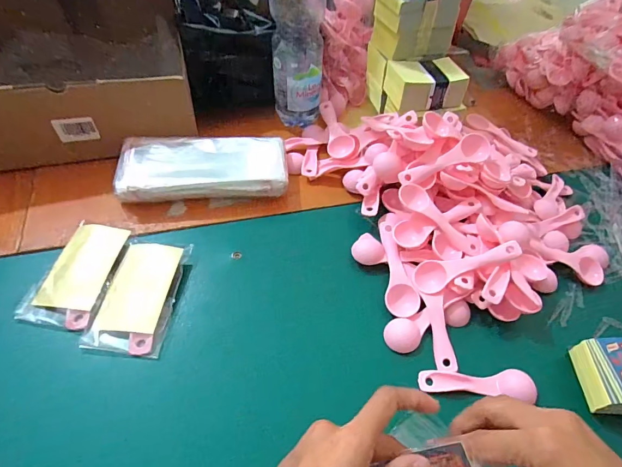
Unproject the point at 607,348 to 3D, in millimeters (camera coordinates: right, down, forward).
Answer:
(289, 112, 341)

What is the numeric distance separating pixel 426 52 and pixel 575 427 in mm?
470

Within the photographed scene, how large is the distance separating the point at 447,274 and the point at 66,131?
0.46m

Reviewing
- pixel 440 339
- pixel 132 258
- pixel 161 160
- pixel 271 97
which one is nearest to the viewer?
pixel 440 339

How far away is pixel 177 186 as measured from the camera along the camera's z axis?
0.45 meters

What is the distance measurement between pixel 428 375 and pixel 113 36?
649 mm

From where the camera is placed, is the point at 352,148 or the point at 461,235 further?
the point at 352,148

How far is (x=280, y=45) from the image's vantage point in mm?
477

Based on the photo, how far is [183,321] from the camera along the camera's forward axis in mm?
380

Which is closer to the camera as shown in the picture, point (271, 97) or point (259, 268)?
point (259, 268)

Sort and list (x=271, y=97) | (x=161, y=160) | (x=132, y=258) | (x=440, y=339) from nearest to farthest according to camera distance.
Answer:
(x=440, y=339), (x=132, y=258), (x=161, y=160), (x=271, y=97)

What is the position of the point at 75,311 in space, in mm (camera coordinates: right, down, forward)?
(-221, 74, 383)

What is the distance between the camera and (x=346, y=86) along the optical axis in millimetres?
577

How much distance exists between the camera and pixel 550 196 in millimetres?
497

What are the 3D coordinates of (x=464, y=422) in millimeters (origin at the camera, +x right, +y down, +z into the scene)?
(104, 128, 248)

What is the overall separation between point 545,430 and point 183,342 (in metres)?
0.30

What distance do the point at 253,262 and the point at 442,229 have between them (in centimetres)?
21.5

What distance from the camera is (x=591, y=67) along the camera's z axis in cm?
52.2

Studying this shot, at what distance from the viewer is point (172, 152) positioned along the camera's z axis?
0.47 m

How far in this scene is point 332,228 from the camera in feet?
1.54

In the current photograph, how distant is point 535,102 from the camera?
63.8 cm

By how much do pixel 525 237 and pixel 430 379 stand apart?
20.0 centimetres

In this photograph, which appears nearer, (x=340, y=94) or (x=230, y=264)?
(x=230, y=264)
